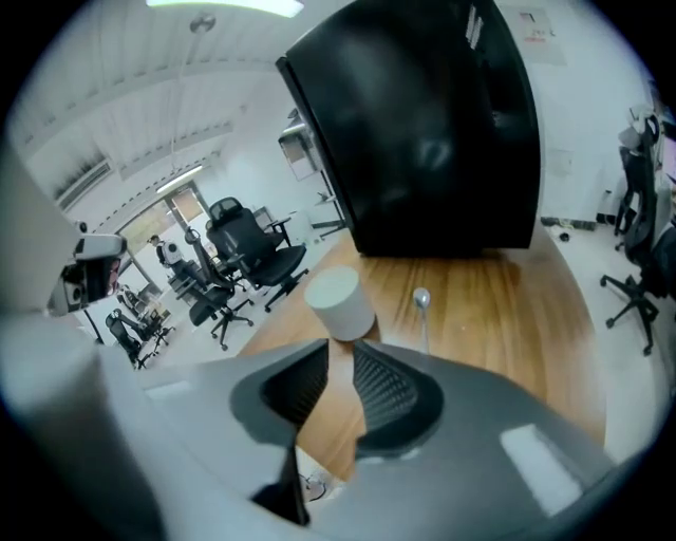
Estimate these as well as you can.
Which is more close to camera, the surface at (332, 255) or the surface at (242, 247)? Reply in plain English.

The surface at (332, 255), I think.

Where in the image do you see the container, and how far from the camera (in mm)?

(341, 302), 187 mm

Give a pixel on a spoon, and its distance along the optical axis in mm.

(423, 300), 231 mm

